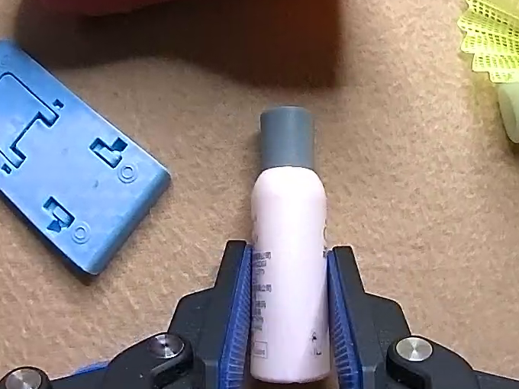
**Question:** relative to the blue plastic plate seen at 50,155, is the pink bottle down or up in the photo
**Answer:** Down.

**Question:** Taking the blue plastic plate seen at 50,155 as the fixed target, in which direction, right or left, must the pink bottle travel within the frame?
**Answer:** Left.

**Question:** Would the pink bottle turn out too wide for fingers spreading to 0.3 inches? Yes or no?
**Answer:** Yes.

